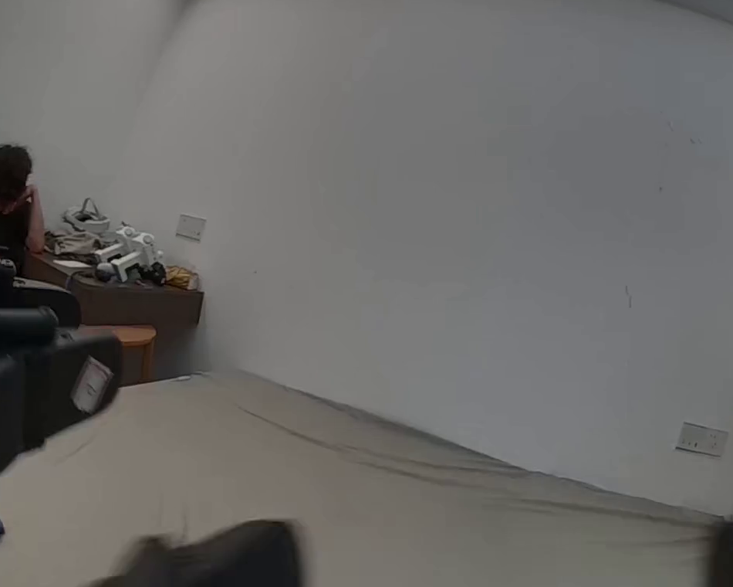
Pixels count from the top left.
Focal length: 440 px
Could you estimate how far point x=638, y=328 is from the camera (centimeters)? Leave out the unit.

119.2

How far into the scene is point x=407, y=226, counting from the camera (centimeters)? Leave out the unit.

152.9

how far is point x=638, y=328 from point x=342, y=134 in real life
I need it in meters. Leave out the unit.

1.299

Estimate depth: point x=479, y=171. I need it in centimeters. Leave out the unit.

144.0

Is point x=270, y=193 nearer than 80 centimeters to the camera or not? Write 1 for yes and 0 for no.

0

